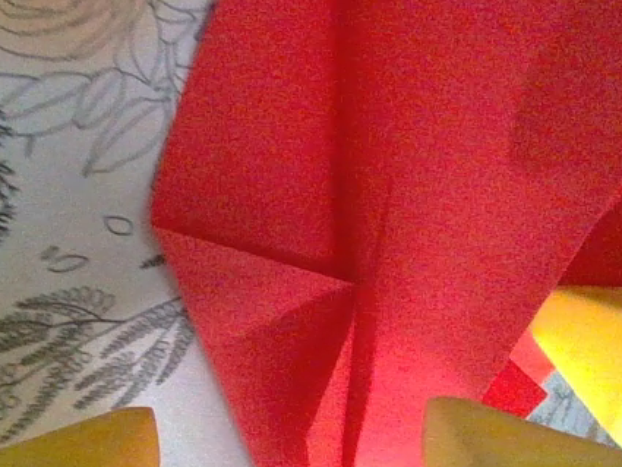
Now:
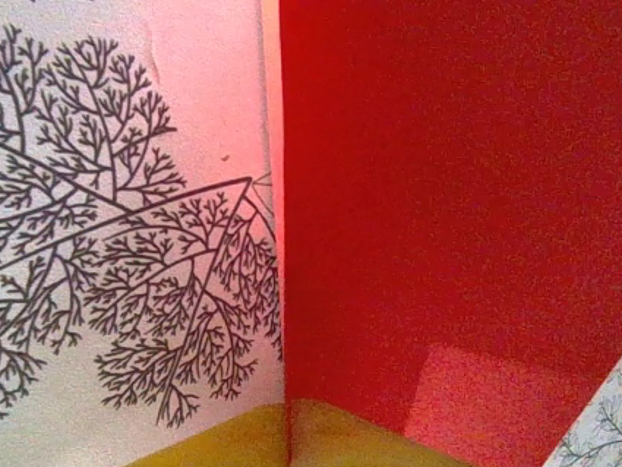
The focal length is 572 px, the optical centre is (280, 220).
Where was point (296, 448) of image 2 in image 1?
on the gripper
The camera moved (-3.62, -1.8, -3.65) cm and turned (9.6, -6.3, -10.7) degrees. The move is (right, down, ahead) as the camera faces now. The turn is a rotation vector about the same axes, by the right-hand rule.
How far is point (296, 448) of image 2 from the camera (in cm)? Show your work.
Same point in image 1: it moves with the camera, so can't triangulate
Estimated depth: about 7.4 cm
